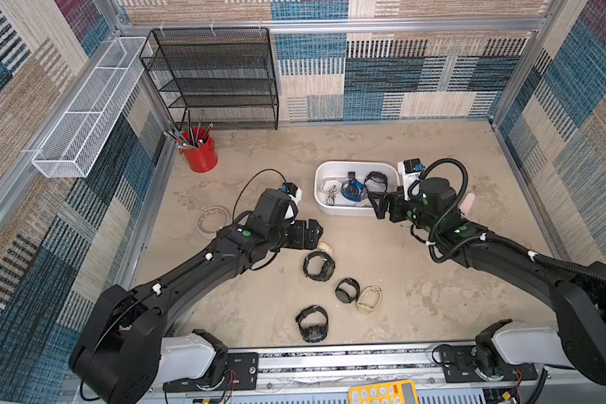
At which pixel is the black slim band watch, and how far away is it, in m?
(347, 290), 0.864 m
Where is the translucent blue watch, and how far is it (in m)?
(355, 190), 1.037 m
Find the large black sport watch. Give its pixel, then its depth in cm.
(327, 270), 85.6 cm
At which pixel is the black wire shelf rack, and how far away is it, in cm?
(238, 86), 115.1 cm
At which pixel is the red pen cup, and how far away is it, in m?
(201, 153), 1.061 m
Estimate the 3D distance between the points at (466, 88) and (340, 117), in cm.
44.8
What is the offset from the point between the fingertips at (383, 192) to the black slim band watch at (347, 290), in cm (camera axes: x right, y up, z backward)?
-9.4, -24.8, 1.7
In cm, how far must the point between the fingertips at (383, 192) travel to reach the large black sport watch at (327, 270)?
24.4
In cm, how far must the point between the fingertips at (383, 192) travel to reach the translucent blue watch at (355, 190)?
16.7
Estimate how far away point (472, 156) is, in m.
1.144
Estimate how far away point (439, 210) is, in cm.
67.4
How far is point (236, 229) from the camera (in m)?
0.628
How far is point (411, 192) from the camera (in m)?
0.770
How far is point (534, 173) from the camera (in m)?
1.067
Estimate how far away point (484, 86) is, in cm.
116.2
